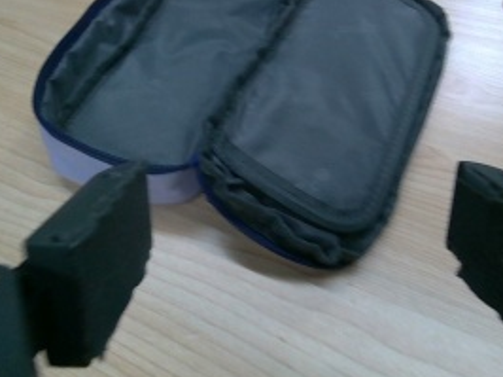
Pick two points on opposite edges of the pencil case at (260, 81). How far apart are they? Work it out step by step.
True size ≈ 22.3 cm
Edge pixels: (82, 17), (414, 138)
Apparent size = √((414 − 82)² + (138 − 17)²) = 353 px
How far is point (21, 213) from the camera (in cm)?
22.4
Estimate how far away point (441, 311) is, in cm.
18.5
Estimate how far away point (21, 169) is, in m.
0.24
